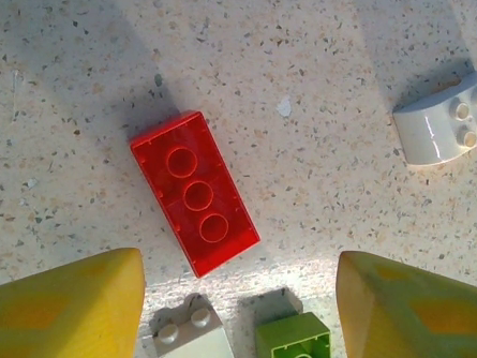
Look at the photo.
- Would moving the gripper left in the camera's view bring it closer to the rounded white brick located at [446, 120]?
A. yes B. no
- B. no
- A curtain drawn sideways across the camera's view hides the small white brick located at [196, 345] sooner than the green brick located at [294, 351]. Was it drawn from the right or left?
A. left B. right
- A. left
- If a scanner read the photo column by column starting from the right, which would it reach first: the rounded white brick located at [446, 120] or the small white brick located at [196, 345]?
A. the small white brick B. the rounded white brick
- B. the rounded white brick
- If the robot exchanged the positions of the loose red brick located at [195, 193] and the green brick located at [294, 351], would the green brick located at [294, 351] appear on the right or left of the loose red brick located at [195, 193]?
A. right B. left
- B. left
- After mirroring the image left-to-right, which would appear higher, the loose red brick located at [195, 193] or the green brick located at [294, 351]?
A. the green brick B. the loose red brick
- B. the loose red brick
